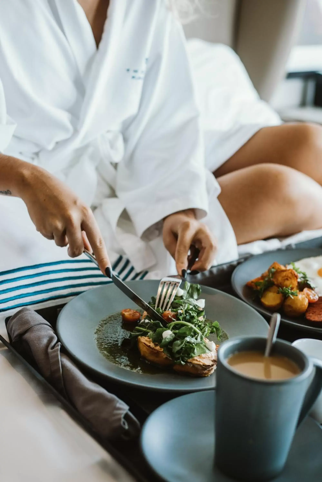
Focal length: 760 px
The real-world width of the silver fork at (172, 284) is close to 2.4 centimeters.
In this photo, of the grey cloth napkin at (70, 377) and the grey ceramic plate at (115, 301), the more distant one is the grey ceramic plate.
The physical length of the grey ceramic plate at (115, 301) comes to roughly 26.7 centimeters.
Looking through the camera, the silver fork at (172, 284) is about 101.8 centimeters away.
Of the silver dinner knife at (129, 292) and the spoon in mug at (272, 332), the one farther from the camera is the silver dinner knife.
